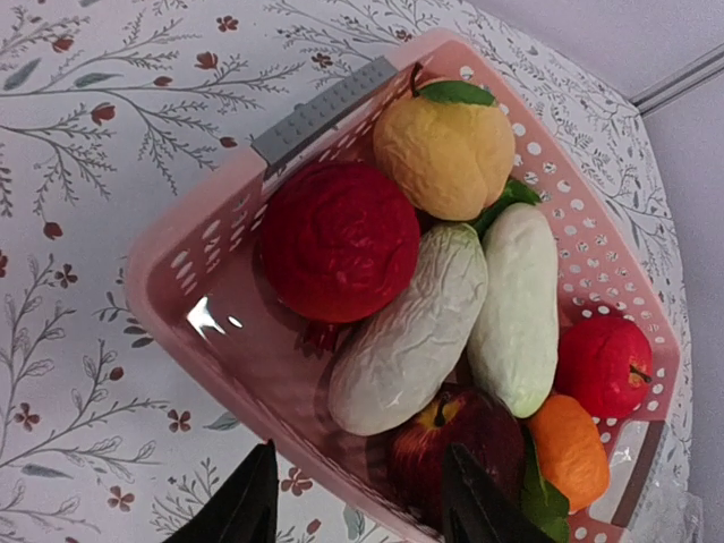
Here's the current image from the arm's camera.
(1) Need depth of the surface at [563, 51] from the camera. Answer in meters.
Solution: That's 0.422 meters.
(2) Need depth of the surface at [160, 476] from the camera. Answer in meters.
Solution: That's 0.155 meters.
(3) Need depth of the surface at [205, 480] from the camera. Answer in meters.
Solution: That's 0.163 meters.
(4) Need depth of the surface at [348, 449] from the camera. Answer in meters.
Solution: That's 0.190 meters.
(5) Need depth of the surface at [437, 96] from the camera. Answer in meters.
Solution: That's 0.165 meters.
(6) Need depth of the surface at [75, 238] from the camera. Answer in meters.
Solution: That's 0.161 meters.
